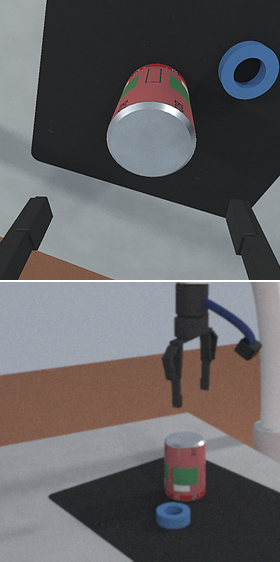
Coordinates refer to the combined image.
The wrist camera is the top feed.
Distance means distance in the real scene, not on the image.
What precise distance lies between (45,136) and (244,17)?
0.916 feet

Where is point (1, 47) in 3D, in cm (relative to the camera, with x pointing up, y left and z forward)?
(10.4, 15.6, 28.2)

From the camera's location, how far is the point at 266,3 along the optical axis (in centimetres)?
23.1

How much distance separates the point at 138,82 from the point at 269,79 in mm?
138

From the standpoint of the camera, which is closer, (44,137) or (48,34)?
(48,34)

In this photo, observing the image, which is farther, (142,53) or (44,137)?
(44,137)

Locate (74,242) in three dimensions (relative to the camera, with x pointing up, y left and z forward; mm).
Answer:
(-196, 124, 471)

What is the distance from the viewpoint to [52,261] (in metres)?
2.10

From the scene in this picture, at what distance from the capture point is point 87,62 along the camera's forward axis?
279mm

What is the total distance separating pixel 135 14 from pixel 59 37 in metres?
0.09

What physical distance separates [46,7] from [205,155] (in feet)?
0.83

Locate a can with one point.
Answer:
[153,123]

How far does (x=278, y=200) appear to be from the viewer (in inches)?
14.38

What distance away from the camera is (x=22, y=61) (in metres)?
0.29

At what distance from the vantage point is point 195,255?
1.504ft

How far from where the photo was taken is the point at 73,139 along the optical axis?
34.0 cm

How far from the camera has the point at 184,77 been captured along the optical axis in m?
0.28
